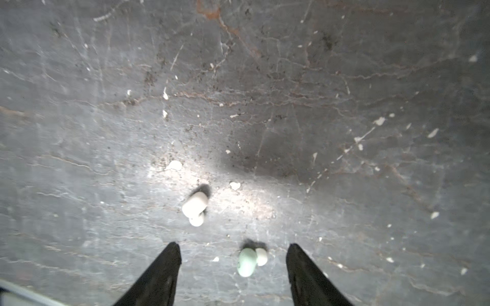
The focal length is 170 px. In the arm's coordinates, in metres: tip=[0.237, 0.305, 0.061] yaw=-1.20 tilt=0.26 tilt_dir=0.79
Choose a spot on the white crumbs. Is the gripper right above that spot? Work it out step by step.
White crumbs: pixel (173, 165)
Where the gripper would land: (239, 203)
Error right in the picture: about -0.054 m
Error up in the picture: about 0.030 m
Picture right, in the arm's axes = (cos(yaw), sin(yaw)) = (cos(-1.20), sin(-1.20)) = (0.362, -0.932)
Picture up, in the arm's axes = (-sin(yaw), cos(yaw)) = (0.932, 0.362)
Move = error right * picture right + error up * picture up = -0.054 * (0.362, -0.932) + 0.030 * (0.932, 0.362) = (0.008, 0.061) m
New position = tip + move = (0.237, 0.305) + (0.008, 0.061) = (0.245, 0.366) m
Length of the move = sqrt(0.008^2 + 0.061^2) = 0.062 m
Lined up (within 0.02 m)? 0.062 >= 0.02, so no
